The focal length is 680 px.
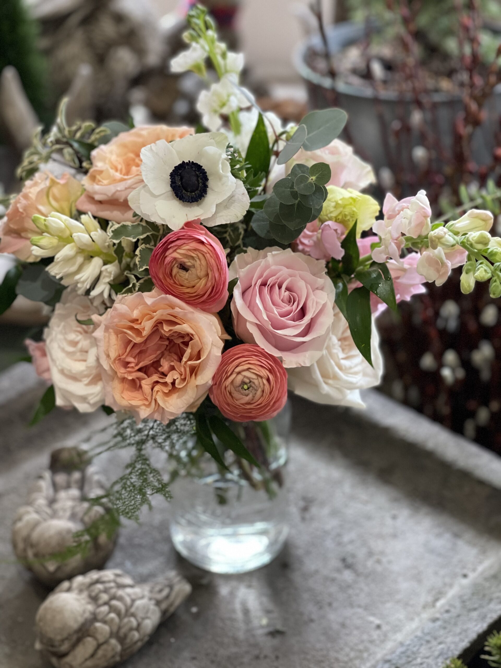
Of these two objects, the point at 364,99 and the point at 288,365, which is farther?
the point at 364,99

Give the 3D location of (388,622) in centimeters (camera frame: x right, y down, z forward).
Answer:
(17, 36, 84)

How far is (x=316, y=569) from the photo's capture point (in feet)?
3.01

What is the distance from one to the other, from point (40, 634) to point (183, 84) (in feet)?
6.62

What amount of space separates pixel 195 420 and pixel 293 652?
13.5 inches

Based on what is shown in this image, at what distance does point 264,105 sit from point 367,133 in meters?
0.81

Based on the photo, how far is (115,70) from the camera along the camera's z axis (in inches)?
87.8

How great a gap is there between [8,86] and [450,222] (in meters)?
1.52

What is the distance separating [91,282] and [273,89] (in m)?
2.31

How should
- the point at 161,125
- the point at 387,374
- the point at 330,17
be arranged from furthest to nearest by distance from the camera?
1. the point at 330,17
2. the point at 387,374
3. the point at 161,125

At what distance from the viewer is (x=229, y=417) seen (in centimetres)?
61

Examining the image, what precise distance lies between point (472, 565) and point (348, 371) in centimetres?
42

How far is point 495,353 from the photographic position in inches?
43.5

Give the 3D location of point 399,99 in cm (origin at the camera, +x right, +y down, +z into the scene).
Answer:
(30, -47, 136)

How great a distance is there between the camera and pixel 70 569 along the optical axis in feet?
2.78

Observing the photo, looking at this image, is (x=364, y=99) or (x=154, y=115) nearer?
(x=364, y=99)

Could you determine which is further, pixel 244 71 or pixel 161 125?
pixel 244 71

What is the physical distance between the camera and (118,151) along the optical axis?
25.7 inches

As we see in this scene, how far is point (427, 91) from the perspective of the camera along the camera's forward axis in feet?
3.81

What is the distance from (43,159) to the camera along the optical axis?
2.35ft

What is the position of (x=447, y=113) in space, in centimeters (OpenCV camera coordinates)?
(44, -49, 152)

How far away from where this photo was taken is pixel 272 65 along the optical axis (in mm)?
3131

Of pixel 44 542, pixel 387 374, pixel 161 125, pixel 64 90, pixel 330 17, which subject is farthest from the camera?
pixel 330 17
